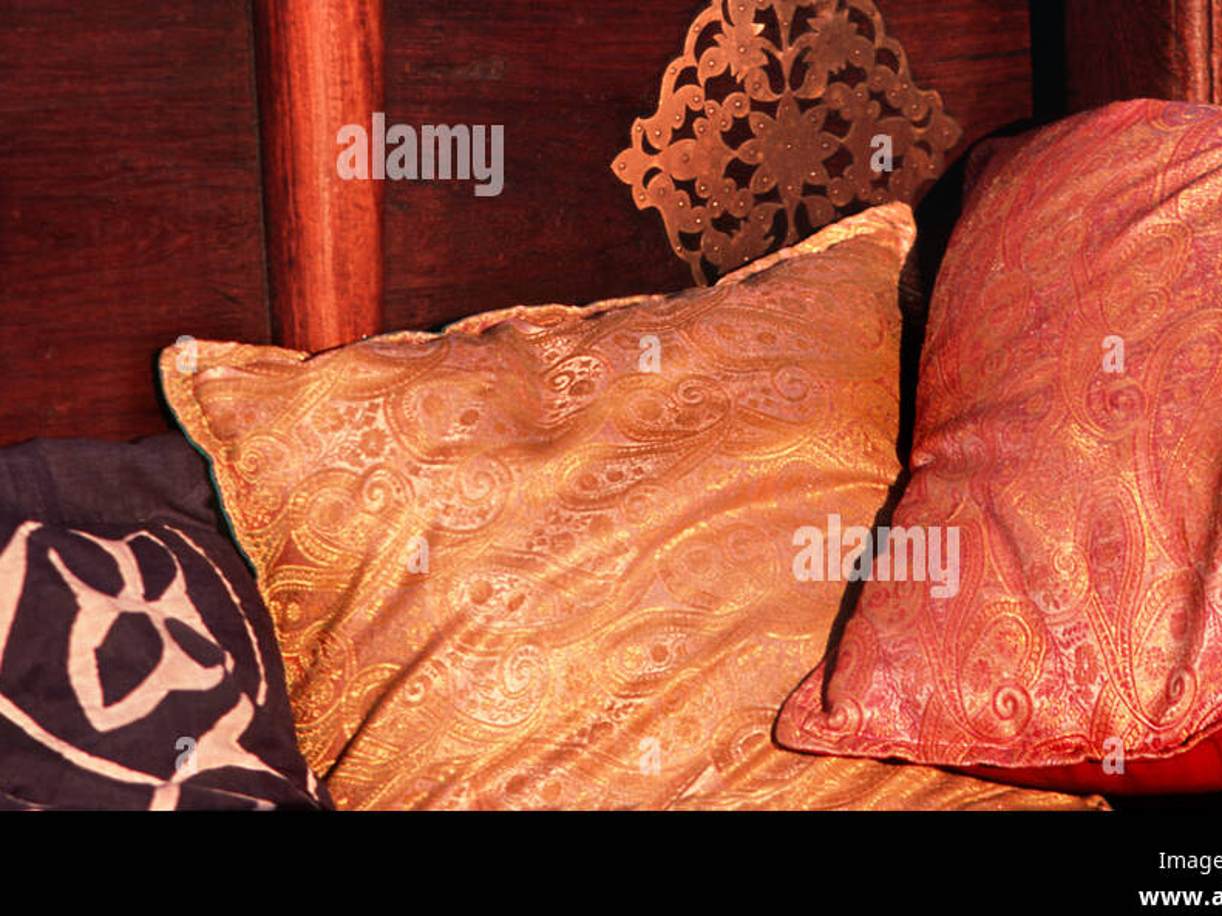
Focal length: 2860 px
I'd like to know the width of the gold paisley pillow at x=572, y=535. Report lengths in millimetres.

360 mm

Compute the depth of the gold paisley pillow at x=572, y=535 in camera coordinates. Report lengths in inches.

63.4 in

